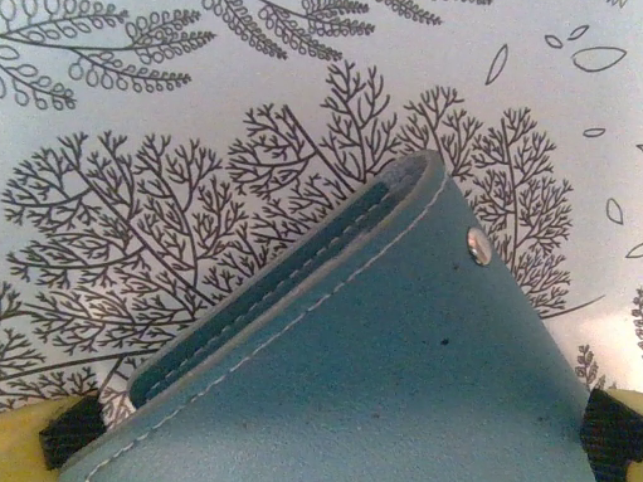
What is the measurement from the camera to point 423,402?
86mm

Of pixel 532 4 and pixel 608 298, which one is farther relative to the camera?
pixel 608 298

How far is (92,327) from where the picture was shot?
91 mm

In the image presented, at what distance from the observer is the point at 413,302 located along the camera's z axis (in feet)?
0.261

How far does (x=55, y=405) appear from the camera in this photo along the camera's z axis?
0.286 feet

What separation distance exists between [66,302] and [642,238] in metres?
0.117

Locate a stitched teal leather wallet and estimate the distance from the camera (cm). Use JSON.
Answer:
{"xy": [359, 394], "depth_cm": 8.3}

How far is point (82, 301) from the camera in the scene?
89mm

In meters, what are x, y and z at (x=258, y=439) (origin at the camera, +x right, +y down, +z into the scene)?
(-0.010, 0.033, 0.082)

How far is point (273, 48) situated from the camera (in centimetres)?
8.1

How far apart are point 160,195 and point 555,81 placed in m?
0.076

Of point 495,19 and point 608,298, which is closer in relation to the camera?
point 495,19

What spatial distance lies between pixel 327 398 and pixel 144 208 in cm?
4.5

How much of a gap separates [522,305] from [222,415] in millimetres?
58

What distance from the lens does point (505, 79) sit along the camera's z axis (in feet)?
0.293

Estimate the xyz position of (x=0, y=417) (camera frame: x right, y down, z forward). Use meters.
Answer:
(-0.053, 0.029, 0.083)

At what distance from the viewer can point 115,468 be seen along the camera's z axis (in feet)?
0.262
